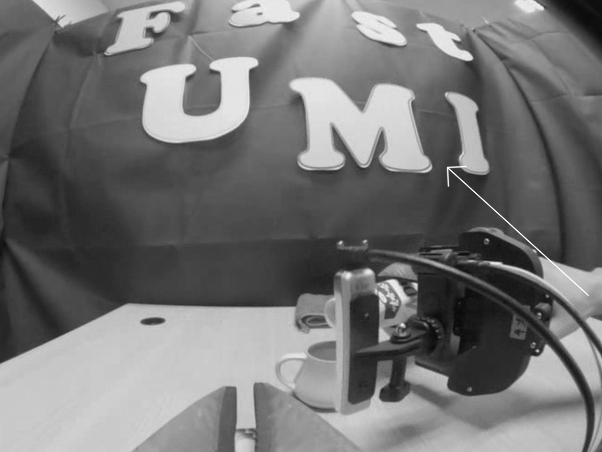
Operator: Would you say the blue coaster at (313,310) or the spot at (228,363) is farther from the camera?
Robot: blue coaster at (313,310)
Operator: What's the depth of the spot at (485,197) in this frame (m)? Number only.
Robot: 0.81
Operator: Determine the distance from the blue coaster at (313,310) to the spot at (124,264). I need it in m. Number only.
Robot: 0.51
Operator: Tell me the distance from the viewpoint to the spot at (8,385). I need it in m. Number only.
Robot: 0.19
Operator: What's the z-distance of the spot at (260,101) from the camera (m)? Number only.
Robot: 0.73
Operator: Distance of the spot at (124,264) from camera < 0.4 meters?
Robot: No.
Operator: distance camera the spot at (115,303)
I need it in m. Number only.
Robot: 0.68
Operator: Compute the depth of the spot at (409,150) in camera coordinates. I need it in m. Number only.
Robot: 0.77
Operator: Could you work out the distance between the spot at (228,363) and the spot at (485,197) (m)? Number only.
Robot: 0.90
